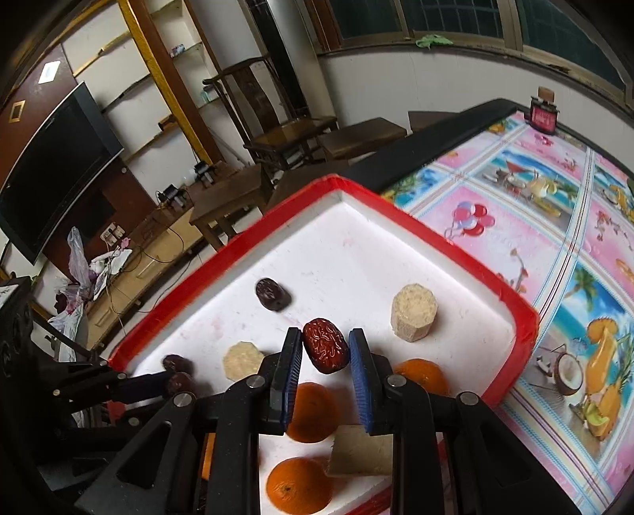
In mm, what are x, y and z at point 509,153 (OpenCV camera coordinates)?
(254, -162, 231)

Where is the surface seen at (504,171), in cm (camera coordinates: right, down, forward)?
(21.7, -12.1, 21.4)

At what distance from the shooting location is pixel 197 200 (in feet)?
3.428

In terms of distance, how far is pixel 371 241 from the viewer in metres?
0.192

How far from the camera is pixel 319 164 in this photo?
0.867 m

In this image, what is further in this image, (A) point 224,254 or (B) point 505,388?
(A) point 224,254

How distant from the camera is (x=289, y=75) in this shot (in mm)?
1202

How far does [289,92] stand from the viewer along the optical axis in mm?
1291

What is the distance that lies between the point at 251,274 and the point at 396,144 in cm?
25.6

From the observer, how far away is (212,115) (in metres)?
1.368

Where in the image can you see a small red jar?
(544, 113)

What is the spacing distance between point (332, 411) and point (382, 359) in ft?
0.138

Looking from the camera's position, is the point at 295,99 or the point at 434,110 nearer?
the point at 434,110

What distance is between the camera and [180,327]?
192 mm

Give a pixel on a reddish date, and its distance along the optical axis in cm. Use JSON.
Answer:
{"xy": [326, 345], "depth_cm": 11.3}

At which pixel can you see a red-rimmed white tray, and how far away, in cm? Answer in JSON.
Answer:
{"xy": [428, 234], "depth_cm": 15.4}

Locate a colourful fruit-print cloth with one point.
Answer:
(555, 222)

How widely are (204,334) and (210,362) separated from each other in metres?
0.028

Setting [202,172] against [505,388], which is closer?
[505,388]

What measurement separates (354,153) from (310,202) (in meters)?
0.840

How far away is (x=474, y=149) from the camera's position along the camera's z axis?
0.252 meters
